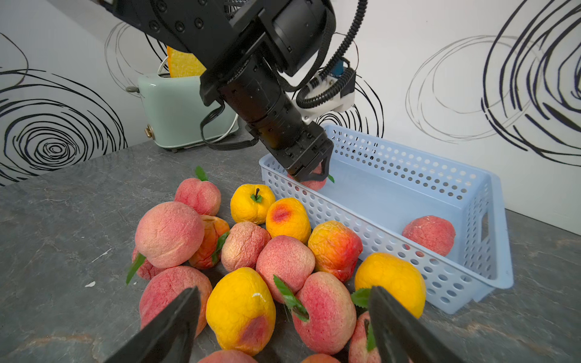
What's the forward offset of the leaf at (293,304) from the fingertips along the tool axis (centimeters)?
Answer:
6.8 cm
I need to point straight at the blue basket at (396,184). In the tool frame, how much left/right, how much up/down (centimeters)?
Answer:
right 24.7 cm / down 12.2 cm
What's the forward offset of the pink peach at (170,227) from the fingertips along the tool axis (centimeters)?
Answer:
10.5 cm
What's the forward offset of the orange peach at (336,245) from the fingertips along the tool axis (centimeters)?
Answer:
12.6 cm
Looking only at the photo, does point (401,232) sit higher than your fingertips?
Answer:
yes
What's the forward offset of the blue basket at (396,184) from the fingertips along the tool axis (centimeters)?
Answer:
34.1 cm
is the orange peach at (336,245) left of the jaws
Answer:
no
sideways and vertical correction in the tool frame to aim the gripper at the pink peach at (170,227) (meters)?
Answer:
left 0.120 m / down 0.047 m
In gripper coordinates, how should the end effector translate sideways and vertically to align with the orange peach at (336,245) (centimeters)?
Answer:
right 6.1 cm / down 8.8 cm
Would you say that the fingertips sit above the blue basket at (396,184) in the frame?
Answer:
no
